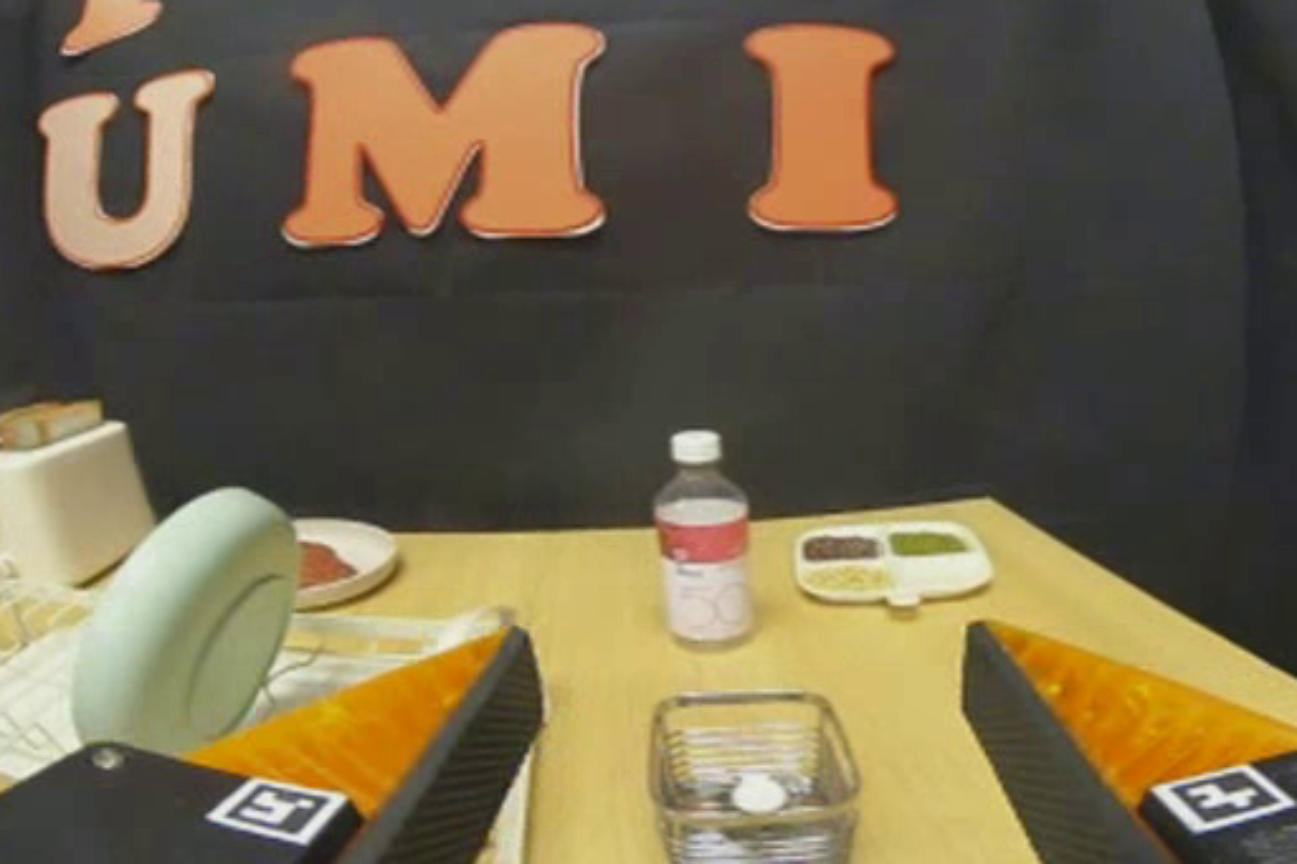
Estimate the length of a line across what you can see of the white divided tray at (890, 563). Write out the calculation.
True size ≈ 15.7 cm
Edge pixels: (793, 570), (991, 561)
Apparent size = √((991 − 793)² + (570 − 561)²) = 198 px
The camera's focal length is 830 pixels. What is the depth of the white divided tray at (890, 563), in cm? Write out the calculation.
Depth = focal length × true size / apparent size = 830 × 15.7 / 198 = 65.8 cm
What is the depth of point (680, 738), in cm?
31.5
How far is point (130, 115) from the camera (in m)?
0.78
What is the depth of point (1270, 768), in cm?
7.2
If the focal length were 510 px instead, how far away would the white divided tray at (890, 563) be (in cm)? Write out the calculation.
Depth = focal length × true size / apparent size = 510 × 15.7 / 198 = 40.4 cm
